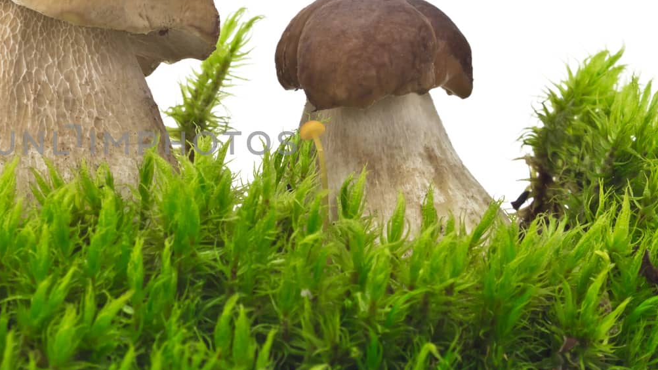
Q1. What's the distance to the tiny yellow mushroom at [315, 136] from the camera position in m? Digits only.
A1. 0.288

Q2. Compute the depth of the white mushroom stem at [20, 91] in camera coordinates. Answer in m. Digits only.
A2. 0.300

